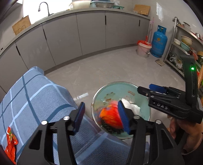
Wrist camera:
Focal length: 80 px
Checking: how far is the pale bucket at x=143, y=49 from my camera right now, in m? 1.063 m
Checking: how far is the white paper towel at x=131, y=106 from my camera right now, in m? 0.290 m
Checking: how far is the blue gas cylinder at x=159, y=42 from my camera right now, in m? 0.984 m
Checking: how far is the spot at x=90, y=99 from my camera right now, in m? 0.720 m
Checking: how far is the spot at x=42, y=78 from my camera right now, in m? 0.224 m
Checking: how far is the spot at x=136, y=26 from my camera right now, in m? 1.113 m
